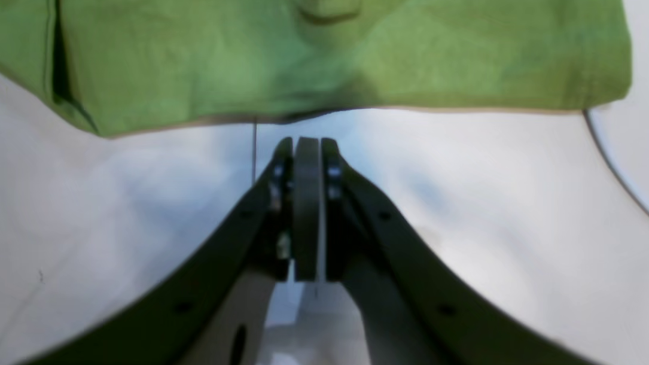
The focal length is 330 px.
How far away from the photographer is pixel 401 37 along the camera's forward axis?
15.5cm

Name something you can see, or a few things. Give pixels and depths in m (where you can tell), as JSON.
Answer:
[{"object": "cable", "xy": [622, 179]}, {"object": "t-shirt", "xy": [320, 41], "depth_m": 0.161}]

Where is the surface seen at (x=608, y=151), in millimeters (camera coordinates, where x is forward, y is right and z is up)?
(147, 124, 14)

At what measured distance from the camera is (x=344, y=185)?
98 millimetres

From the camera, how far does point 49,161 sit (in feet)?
0.651

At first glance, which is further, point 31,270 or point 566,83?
point 31,270

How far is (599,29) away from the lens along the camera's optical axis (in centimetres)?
13.7

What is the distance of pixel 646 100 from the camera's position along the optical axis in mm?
144

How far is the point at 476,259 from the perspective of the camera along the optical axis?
0.511 feet

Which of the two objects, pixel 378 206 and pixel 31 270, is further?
pixel 31 270

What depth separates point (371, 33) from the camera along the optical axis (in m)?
0.157

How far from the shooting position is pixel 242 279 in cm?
6.8

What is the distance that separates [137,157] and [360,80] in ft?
0.436

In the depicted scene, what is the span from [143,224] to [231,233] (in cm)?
13.9

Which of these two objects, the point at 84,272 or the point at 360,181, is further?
the point at 84,272

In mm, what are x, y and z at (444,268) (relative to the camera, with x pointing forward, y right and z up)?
(68, 25, -18)

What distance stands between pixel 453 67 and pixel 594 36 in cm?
5.4

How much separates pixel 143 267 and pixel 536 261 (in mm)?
208
